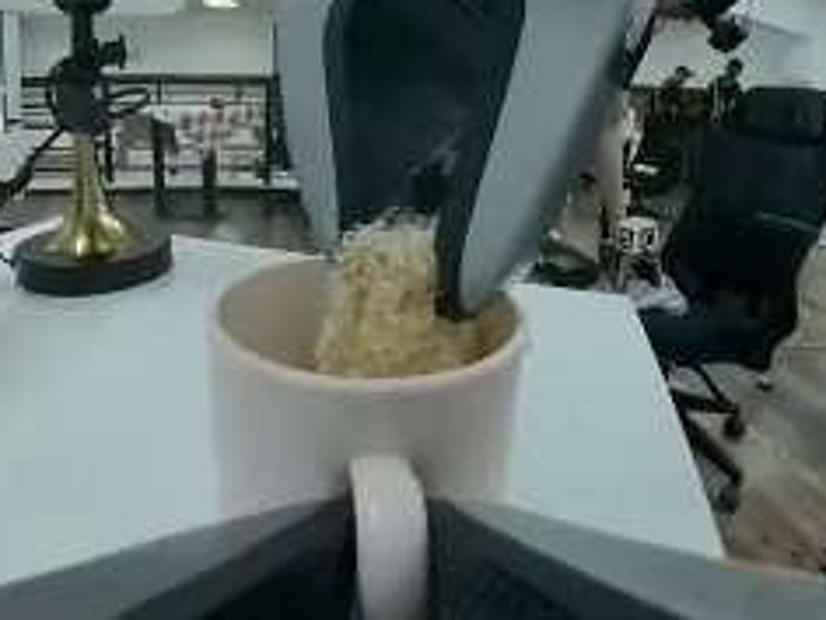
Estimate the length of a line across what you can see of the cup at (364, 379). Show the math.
Real size ≈ 7.5 cm
Endpoints: (212, 388), (523, 371)
Apparent size = √((523 - 212)² + (388 - 371)²) = 311 px
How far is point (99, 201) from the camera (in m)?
0.391
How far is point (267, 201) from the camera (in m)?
3.761
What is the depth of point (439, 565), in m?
0.094
